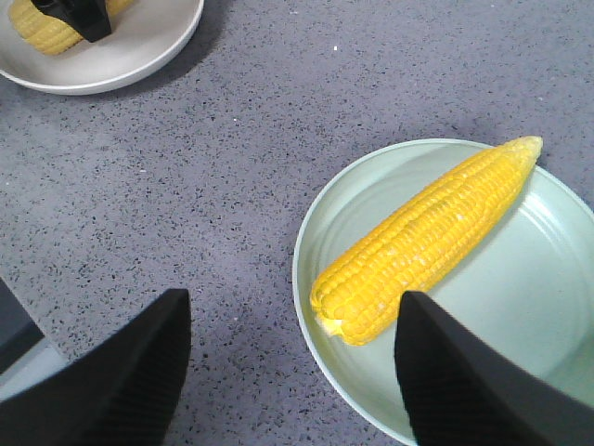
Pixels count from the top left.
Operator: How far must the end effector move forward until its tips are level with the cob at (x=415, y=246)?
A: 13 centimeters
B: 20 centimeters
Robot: A
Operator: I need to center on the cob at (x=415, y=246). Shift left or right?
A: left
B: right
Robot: B
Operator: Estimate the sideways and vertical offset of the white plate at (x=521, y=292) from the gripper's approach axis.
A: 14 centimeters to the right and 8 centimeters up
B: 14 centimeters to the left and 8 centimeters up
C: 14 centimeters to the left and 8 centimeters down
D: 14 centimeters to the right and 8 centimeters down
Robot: D
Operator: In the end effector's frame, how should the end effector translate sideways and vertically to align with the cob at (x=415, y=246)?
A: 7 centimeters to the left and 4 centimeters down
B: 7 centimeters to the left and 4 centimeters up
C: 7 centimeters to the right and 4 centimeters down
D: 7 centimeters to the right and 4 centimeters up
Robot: C
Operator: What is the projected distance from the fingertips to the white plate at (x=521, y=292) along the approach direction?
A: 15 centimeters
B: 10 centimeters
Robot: A
